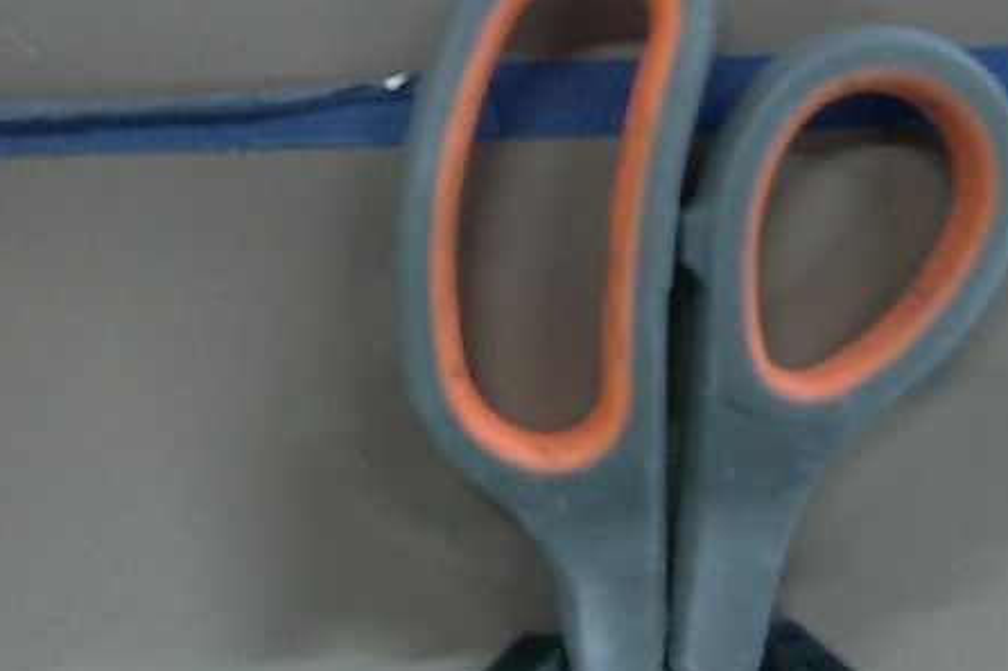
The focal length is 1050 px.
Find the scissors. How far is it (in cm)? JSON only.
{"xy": [670, 574], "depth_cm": 13.9}
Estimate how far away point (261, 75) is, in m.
0.133
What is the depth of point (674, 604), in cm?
13.7
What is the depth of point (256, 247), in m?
0.135
